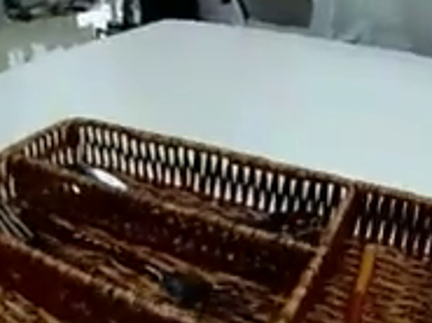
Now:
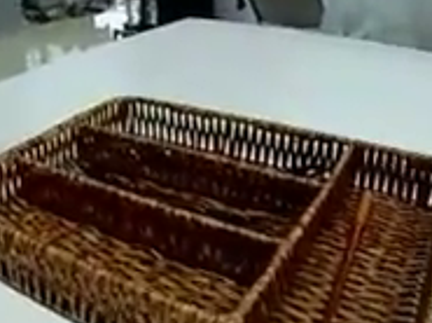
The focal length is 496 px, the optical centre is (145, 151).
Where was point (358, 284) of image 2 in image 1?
out of view
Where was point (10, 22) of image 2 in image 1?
out of view
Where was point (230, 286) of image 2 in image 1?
out of view
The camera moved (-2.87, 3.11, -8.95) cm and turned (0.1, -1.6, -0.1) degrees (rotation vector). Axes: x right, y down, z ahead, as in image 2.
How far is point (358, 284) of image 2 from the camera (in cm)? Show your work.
Match in image 1: out of view, so can't triangulate
Estimated depth ≈ 31.0 cm
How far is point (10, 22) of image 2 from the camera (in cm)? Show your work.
Match in image 1: out of view, so can't triangulate
Estimated depth ≈ 487.0 cm
